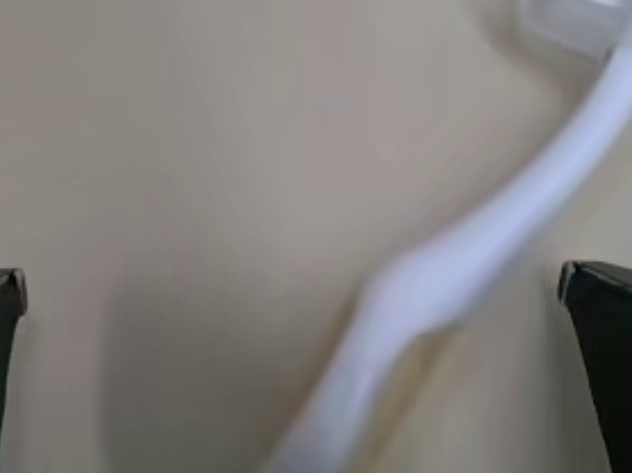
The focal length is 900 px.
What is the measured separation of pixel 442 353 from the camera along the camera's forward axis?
113 mm

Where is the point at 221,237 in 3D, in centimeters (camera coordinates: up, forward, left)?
(0.0, 12.5, 1.3)

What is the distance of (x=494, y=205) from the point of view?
11.4cm

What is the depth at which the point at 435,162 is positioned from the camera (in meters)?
0.125

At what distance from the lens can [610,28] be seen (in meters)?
0.125

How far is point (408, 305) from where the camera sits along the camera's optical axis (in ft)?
0.360

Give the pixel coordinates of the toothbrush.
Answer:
(499, 214)

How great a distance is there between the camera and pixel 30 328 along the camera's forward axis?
12.4 cm

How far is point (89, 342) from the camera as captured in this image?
0.122 metres

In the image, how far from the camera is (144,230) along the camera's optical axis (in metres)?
0.128

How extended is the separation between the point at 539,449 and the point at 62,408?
2.41 inches

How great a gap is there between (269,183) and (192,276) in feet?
0.057

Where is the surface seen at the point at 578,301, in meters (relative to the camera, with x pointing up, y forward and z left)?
(-0.007, 0.098, -0.028)

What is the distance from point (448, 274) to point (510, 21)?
0.143ft

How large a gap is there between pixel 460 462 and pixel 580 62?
0.058 meters
